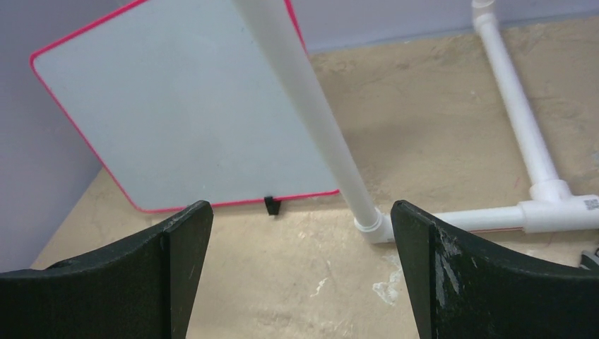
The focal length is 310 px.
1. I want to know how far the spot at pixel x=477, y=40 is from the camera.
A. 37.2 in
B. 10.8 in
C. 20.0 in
C.
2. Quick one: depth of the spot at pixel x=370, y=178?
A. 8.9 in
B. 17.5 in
B.
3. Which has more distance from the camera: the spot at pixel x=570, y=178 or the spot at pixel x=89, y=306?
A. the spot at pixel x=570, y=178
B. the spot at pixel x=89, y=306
A.
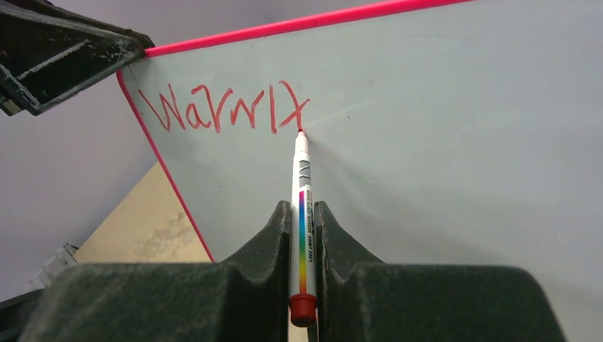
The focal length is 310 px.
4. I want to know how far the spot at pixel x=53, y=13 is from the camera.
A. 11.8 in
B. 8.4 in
B.
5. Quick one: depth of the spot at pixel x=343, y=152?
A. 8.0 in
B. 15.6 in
A.
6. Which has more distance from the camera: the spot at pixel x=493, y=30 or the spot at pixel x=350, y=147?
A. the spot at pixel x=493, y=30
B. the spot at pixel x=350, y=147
B.
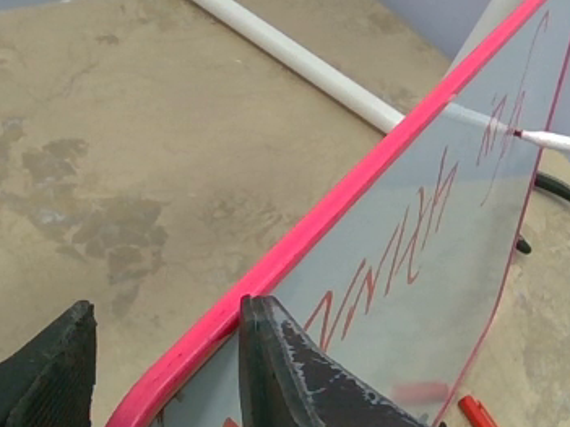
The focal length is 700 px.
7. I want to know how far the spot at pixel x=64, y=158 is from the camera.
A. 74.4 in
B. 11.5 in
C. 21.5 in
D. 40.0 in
C.
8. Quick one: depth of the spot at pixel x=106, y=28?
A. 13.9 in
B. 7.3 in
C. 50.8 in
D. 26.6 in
D.
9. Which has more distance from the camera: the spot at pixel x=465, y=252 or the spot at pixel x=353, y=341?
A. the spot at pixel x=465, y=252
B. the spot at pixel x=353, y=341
A.
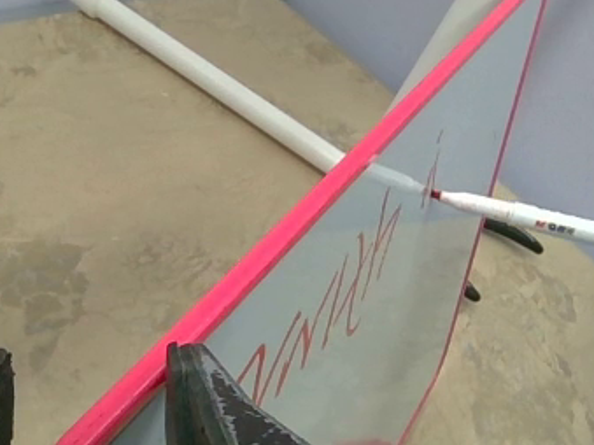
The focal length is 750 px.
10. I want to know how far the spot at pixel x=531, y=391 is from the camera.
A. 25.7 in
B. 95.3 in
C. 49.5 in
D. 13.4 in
A.
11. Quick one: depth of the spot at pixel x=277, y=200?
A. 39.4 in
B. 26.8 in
B.
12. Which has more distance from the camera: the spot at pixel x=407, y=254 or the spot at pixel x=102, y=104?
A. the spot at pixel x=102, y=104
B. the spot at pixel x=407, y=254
A.
